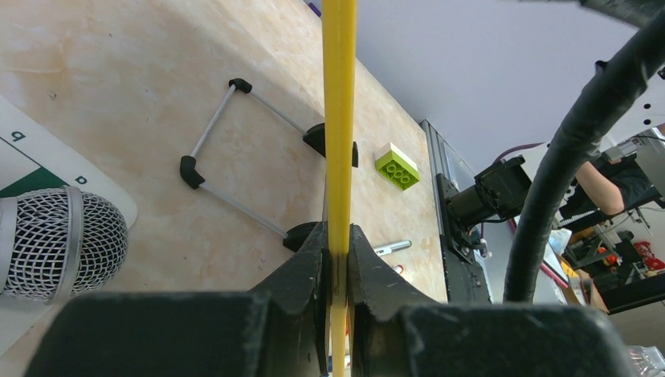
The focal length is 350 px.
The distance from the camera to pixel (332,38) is 6.5 cm.
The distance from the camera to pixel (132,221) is 21.2 cm.
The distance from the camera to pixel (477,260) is 59.5 cm.
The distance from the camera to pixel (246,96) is 36.8 cm.
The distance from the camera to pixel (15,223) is 13.3 cm.
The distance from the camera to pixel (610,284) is 358.9 cm.
